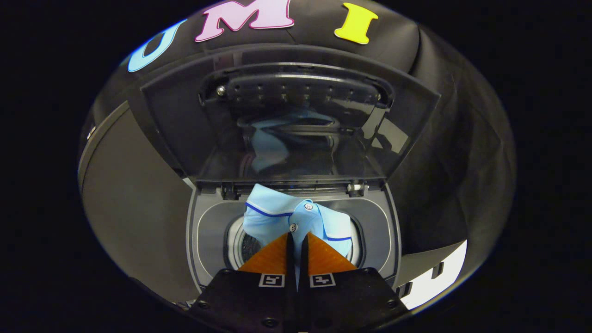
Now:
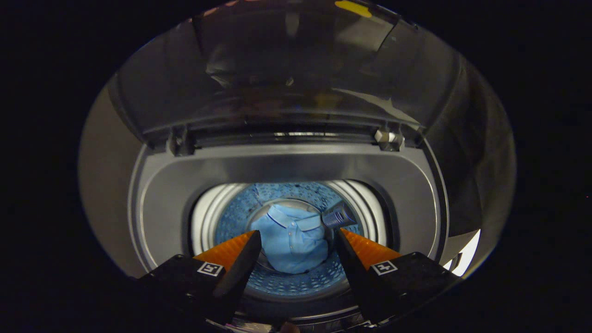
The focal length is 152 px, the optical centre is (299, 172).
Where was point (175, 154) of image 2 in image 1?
[224, 198]
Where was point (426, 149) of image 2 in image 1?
[386, 191]
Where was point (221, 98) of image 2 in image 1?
[258, 173]
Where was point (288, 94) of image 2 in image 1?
[296, 172]
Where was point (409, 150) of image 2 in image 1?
[373, 193]
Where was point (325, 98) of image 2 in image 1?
[316, 173]
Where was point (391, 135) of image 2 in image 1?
[358, 186]
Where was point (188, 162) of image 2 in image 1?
[233, 203]
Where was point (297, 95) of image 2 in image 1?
[301, 173]
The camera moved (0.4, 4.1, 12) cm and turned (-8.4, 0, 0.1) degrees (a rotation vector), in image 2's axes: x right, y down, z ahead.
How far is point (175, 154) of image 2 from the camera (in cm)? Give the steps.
Same point in image 1: (224, 198)
Lens distortion: too large to triangulate
Depth ≈ 12.9 cm
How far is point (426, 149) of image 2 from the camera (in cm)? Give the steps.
Same point in image 1: (386, 191)
Lens distortion: too large to triangulate
Depth ≈ 14.2 cm
